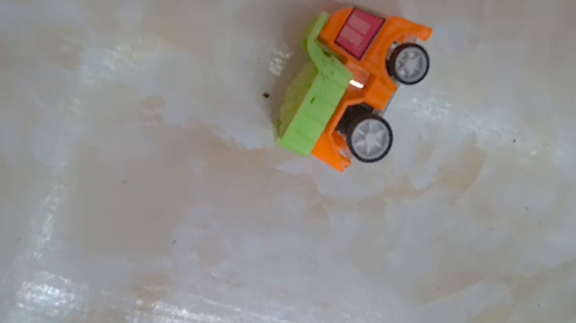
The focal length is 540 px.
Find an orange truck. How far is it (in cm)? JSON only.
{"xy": [368, 54], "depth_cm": 15.1}
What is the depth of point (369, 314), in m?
0.20
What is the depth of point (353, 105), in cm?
15.5
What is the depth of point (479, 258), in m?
0.20
